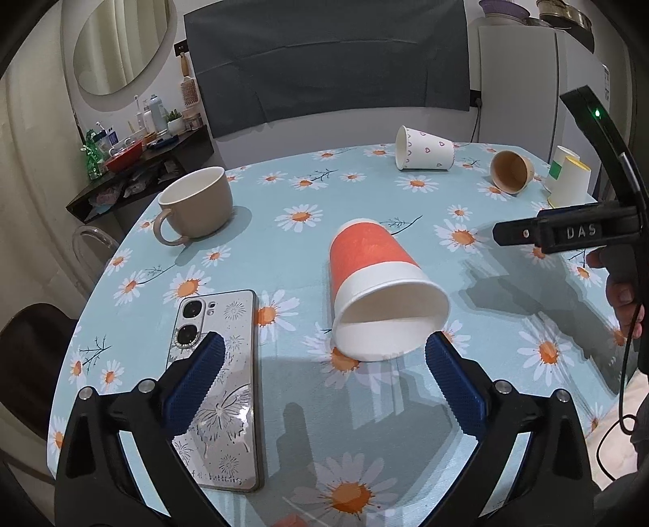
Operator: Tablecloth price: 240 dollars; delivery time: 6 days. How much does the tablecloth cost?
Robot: 240 dollars
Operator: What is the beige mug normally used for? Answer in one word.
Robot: Drinking
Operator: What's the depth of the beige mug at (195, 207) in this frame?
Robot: 25.9 cm or so.
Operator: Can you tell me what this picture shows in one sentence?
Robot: A gripper reaches over a table with a flowered cloth, where a phone, a mug and several paper cups are lying or standing.
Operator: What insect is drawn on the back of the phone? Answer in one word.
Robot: Butterfly
